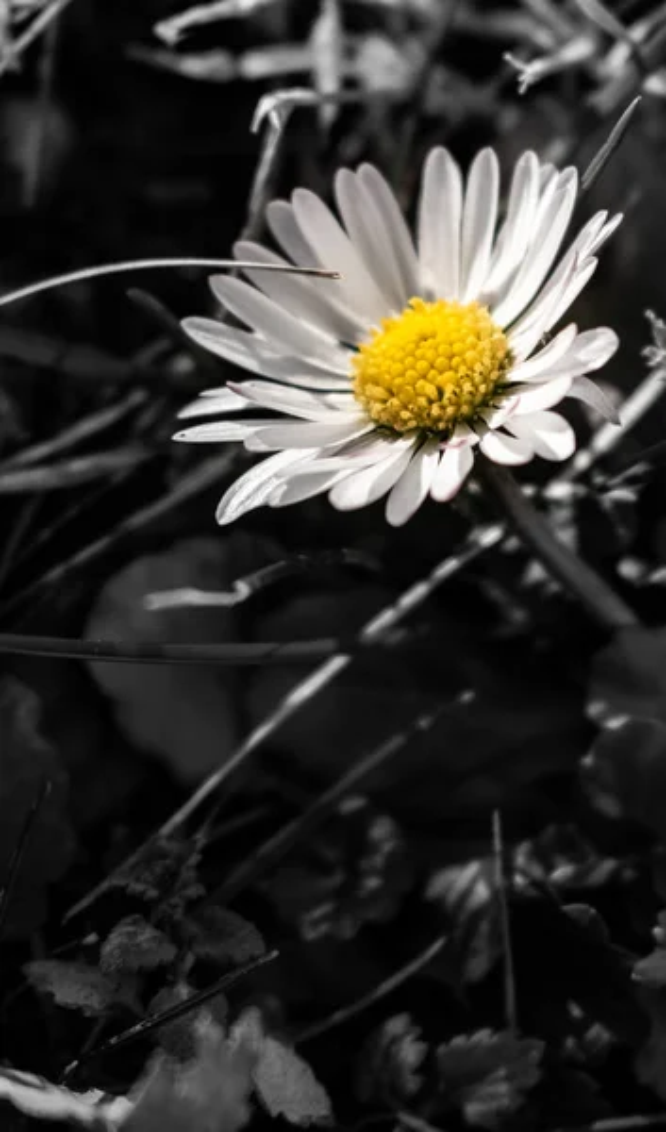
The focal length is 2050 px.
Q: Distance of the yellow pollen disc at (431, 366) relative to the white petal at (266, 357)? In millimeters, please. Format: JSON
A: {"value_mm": 9}
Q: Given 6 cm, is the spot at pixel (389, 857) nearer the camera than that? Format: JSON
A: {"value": false}
